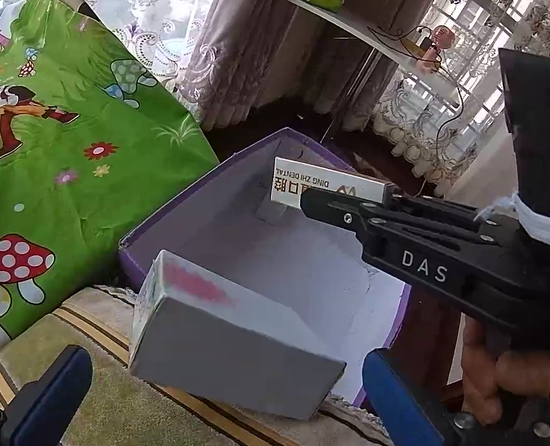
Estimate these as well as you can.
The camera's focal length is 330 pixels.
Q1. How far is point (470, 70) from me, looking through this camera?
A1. around 1.344 m

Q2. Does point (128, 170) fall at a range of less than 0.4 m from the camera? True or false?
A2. true

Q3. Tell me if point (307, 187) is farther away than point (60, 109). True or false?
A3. false

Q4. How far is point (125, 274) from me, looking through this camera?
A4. around 0.249 m

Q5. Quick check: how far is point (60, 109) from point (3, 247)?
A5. around 0.206 m

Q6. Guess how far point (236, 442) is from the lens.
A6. around 0.115 m

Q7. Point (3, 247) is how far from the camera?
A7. around 0.200 m

